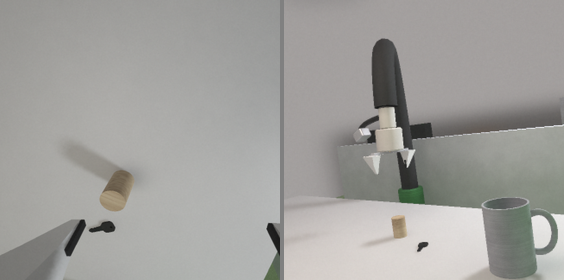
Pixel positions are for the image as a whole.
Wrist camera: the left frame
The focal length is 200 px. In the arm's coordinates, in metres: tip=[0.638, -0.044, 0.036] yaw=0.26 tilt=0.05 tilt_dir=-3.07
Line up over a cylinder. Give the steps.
Cylinder: at (117, 191)
Spot straight below the gripper: (181, 135)
Error right in the image ≈ -0.069 m
Error up in the image ≈ -0.052 m
Image right, in the arm's axes = (cos(yaw), sin(yaw)) = (cos(0.26), sin(0.26)) = (0.966, 0.257)
Image up, in the arm's axes = (-sin(yaw), cos(yaw)) = (-0.257, 0.966)
Move = error right * image right + error up * image up = -0.069 * (0.966, 0.257) + (-0.052) * (-0.257, 0.966) = (-0.053, -0.068) m
Goal = tip + move = (0.638, -0.044) + (-0.053, -0.068) = (0.585, -0.112) m
Distance to move = sqrt((-0.053)^2 + (-0.068)^2) = 0.086 m
Lined up before the move (within 0.02 m)? 0.086 >= 0.02, so no
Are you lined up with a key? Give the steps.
Key: at (104, 227)
Spot straight below the gripper: (181, 135)
Error right in the image ≈ -0.114 m
Error up in the image ≈ -0.154 m
Image right, in the arm's axes = (cos(yaw), sin(yaw)) = (cos(0.26), sin(0.26)) = (0.966, 0.257)
Image up, in the arm's axes = (-sin(yaw), cos(yaw)) = (-0.257, 0.966)
Move = error right * image right + error up * image up = -0.114 * (0.966, 0.257) + (-0.154) * (-0.257, 0.966) = (-0.071, -0.178) m
Goal = tip + move = (0.638, -0.044) + (-0.071, -0.178) = (0.567, -0.222) m
Distance to move = sqrt((-0.071)^2 + (-0.178)^2) = 0.192 m
Lined up (within 0.02 m)? 0.192 >= 0.02, so no
